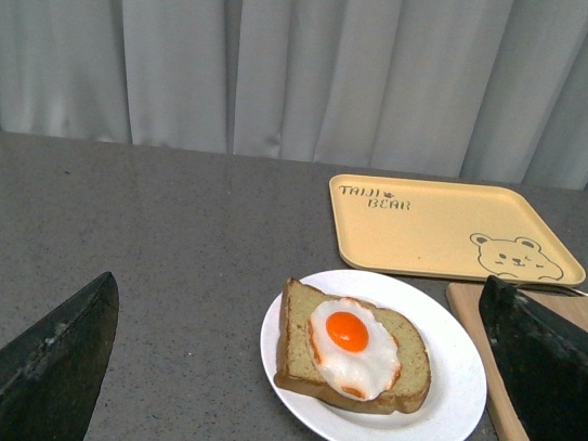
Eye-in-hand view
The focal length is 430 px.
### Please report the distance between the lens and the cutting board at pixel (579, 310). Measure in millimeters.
483 mm.

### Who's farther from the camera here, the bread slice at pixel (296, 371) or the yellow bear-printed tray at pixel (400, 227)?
The yellow bear-printed tray.

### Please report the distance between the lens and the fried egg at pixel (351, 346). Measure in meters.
0.363 m.

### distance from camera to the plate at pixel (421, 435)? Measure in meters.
0.335 m.

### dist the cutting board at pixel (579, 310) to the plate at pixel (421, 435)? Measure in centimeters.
28.5 cm.

